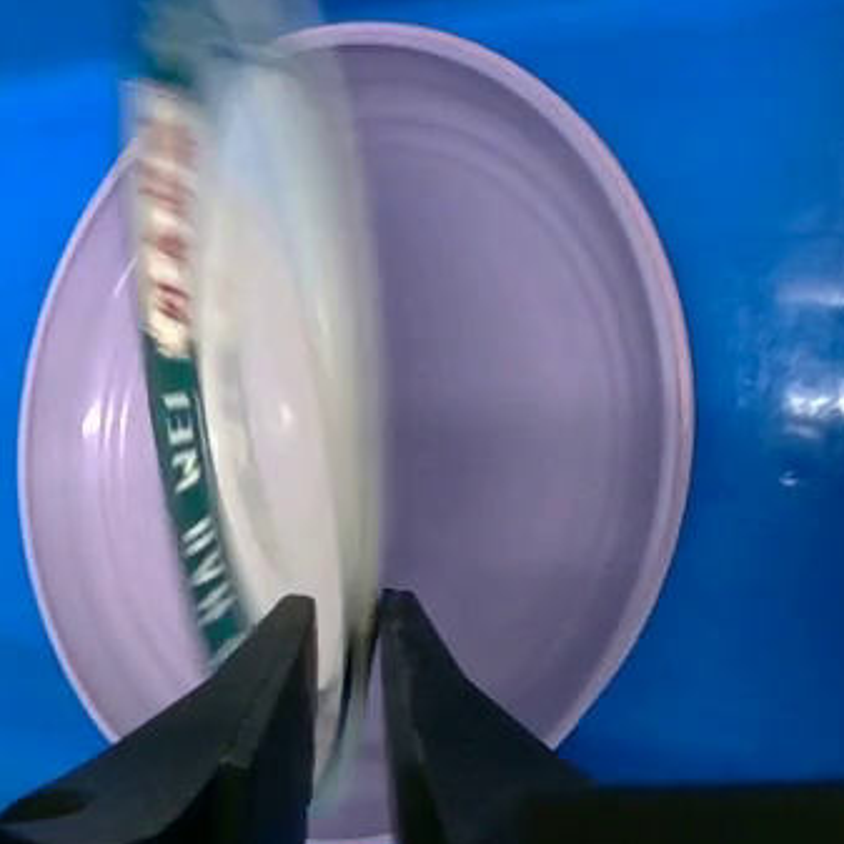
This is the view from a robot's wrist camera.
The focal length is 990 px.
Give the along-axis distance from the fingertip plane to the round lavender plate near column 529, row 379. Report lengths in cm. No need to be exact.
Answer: about 9 centimetres
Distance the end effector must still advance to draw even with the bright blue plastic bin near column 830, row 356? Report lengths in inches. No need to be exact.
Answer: about 3 inches
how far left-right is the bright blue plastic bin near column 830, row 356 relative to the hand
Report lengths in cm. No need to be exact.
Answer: 11 centimetres right
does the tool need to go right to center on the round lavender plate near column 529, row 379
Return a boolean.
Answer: true
